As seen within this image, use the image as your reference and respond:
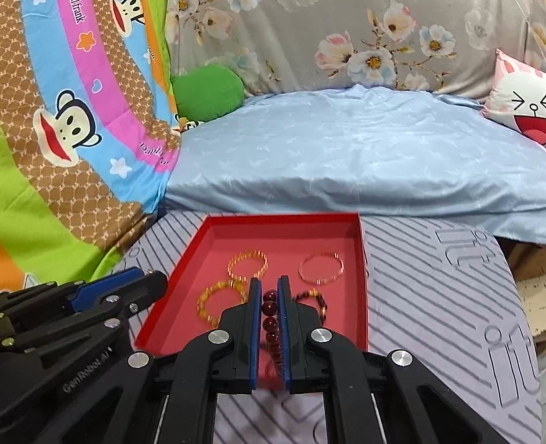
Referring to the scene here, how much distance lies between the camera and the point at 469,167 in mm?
440

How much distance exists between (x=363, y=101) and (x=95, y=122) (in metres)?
0.935

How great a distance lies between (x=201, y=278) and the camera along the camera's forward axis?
14.57 inches

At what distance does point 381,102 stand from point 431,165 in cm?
54.5

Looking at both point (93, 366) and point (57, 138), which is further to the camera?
point (57, 138)

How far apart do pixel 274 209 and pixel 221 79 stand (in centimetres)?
84.4

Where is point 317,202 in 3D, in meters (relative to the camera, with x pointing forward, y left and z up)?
(0.509, -0.089, 0.038)

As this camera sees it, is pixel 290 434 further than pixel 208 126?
No

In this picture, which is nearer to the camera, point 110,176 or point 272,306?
point 272,306

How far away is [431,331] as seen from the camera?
236mm

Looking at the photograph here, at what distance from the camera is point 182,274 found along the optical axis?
339 millimetres

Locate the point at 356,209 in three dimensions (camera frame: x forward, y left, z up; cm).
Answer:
(48.9, -16.3, 2.4)

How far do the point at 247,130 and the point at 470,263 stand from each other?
72.8 cm

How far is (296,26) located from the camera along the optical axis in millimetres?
880

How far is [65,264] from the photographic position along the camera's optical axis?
0.377 metres

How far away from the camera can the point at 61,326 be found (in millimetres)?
70

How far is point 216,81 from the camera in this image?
1.034 meters

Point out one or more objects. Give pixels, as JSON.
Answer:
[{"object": "dark red bead bracelet", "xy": [270, 320]}]
